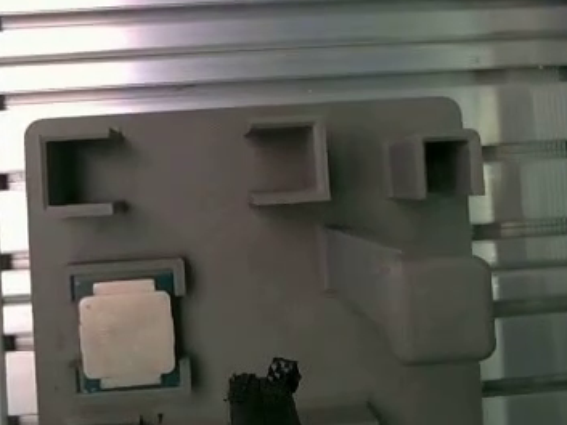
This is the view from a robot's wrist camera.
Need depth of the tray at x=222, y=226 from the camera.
0.314 m
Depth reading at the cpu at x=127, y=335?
0.295 m
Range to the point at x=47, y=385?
0.306 m
